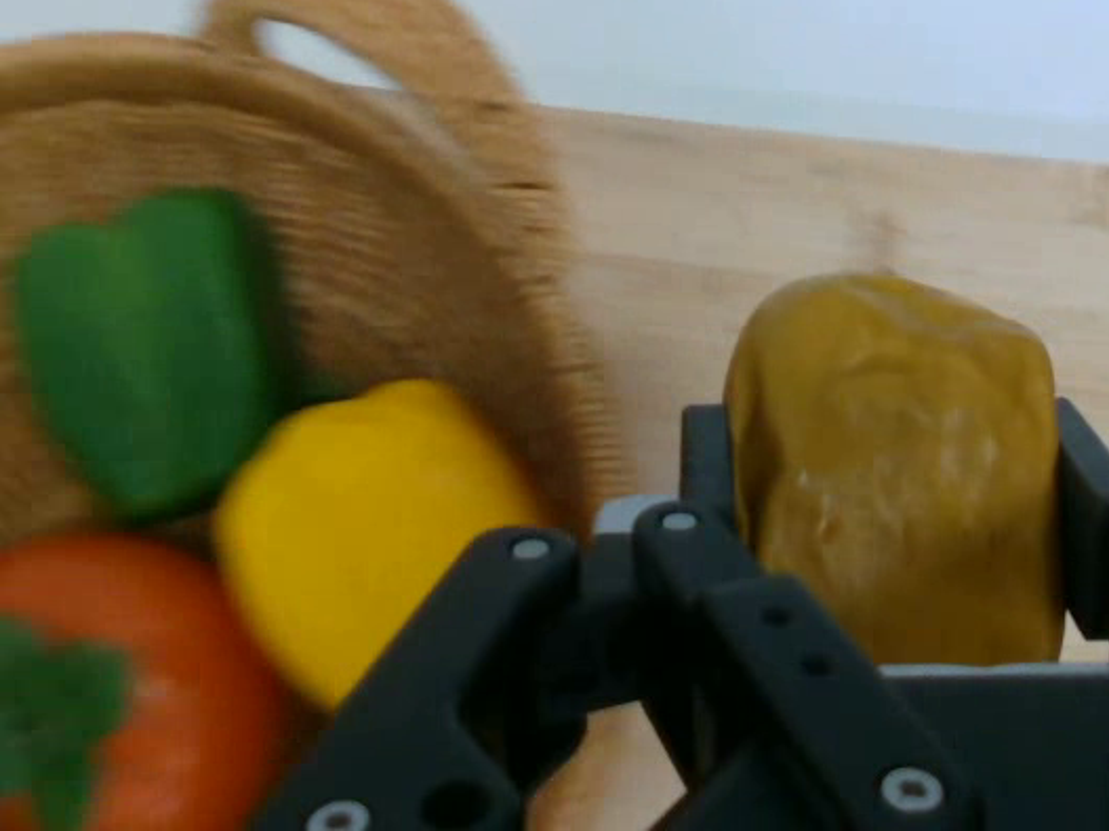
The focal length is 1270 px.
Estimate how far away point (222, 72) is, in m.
0.323
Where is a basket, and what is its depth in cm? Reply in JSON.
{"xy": [396, 22], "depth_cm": 27.3}
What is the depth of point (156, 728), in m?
0.296
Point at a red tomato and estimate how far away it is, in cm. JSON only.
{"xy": [106, 684], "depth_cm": 29.5}
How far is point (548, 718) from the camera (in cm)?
14.0
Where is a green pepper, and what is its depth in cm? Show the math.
Pixel: (148, 348)
Edge pixels: (108, 220), (222, 484)
Size in pixels = sqrt((222 - 108)^2 + (484 - 220)^2) = 288 px
True size: about 7.3 cm
Depth = focal length * true size / size in pixels = 1270 * 7.3 / 288 = 32.2 cm
